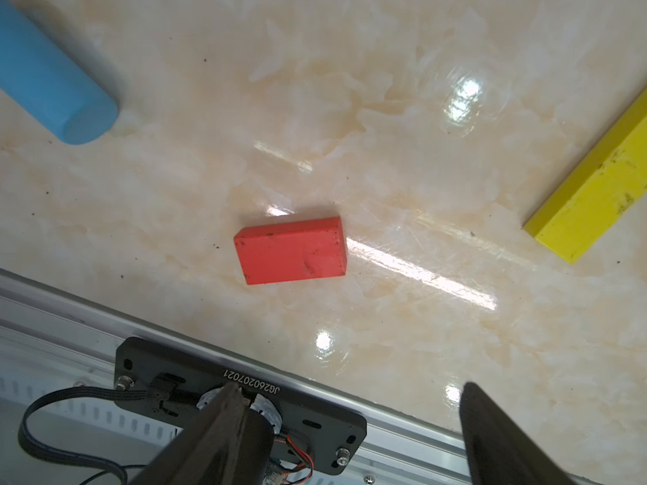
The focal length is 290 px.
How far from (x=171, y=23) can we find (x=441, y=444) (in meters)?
0.327

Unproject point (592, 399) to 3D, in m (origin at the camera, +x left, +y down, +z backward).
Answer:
(-0.202, 0.110, -0.196)

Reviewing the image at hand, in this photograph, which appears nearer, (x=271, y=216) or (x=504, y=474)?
(x=504, y=474)

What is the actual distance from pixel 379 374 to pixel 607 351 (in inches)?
6.21

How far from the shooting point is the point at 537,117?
0.423 feet

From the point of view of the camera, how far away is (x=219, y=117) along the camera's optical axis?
0.510ft

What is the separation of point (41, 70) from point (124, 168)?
0.050 meters

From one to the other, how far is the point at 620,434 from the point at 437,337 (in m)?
0.178

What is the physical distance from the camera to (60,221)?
19.7 centimetres

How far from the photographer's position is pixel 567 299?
166mm

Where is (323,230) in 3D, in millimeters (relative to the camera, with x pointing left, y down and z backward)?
(-1, -6, -157)

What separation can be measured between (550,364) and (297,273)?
7.41 inches

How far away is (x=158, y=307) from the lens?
0.215 metres

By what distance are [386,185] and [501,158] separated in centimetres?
6.0

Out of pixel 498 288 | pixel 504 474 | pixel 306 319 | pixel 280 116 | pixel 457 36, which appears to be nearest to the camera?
pixel 504 474

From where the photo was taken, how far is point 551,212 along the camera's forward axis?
13.6 cm

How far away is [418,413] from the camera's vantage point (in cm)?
22.5

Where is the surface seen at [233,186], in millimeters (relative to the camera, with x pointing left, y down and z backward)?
(50, -30, -170)

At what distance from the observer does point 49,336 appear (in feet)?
0.648

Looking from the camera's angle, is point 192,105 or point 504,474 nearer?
point 504,474

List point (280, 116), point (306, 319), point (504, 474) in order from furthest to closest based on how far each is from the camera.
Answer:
point (306, 319) → point (280, 116) → point (504, 474)

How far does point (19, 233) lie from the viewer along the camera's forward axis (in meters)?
0.205
